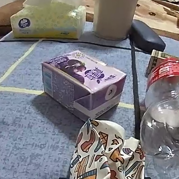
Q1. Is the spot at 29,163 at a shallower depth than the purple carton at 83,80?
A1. Yes.

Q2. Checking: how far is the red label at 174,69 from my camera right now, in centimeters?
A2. It's about 16.4 cm away.

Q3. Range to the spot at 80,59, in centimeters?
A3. About 19.7 cm.

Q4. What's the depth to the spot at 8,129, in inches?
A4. 6.3 in or so.

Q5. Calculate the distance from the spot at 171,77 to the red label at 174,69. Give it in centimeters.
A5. The distance is about 1.2 cm.

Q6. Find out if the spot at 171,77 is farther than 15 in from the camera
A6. No.

